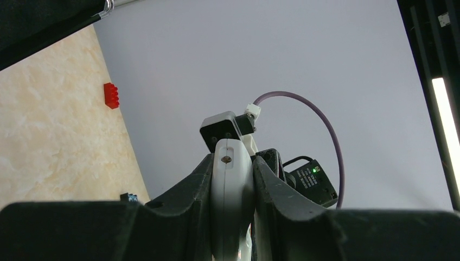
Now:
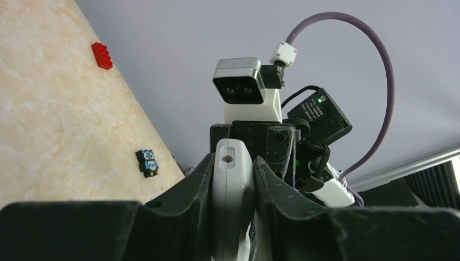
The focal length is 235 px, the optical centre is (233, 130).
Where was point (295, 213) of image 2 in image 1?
on the gripper
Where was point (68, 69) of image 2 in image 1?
[80, 100]
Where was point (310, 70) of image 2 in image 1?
[298, 142]
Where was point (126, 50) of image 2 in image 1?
[132, 96]
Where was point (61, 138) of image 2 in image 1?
[57, 163]
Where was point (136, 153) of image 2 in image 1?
[121, 195]
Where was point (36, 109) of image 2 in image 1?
[44, 130]
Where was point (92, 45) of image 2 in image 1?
[104, 85]
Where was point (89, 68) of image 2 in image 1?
[97, 104]
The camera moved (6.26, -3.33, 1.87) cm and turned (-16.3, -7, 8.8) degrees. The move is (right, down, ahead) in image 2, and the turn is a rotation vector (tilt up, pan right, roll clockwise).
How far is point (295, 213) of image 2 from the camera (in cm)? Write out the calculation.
Match in image 1: it moves with the camera, so can't triangulate
Estimated depth ≈ 6.7 cm
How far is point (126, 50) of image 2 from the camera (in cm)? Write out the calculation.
Match in image 1: (132, 96)
Lens distortion: small
Corrected for the turn = (132, 96) rotated by (16.3, 7, -8.8) degrees = (149, 41)
Parallax in x = 149 − 126 = 23 px
Pixels from centre = 149 − 233 = -84 px
Depth = (focal length × move right − pixels from centre × move ahead) ÷ parallax = (235 × 6.26 − (-84) × 1.87) ÷ 23 = (1471.1 − (-157.08)) ÷ 23 = 1628.18 ÷ 23 = 70.8 cm
